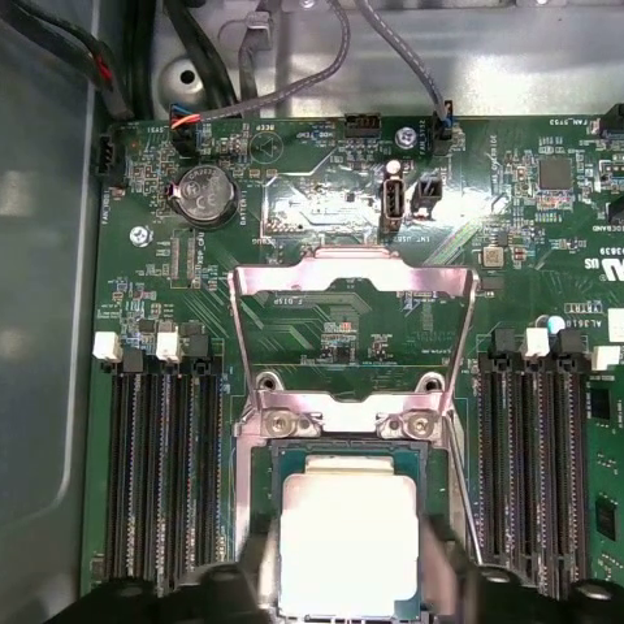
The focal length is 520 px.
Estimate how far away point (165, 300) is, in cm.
18.1
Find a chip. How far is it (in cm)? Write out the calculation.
Location: (555, 169)
Opposite edges: (538, 174), (571, 174)
Size in pixels = 571 − 538 = 33 px
Real size ≈ 1.1 cm
Distance from the camera = focal length × real size ÷ size in pixels = 520 × 1.1 ÷ 33 = 17.3 cm
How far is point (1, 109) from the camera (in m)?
0.137
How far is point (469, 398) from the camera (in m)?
0.172
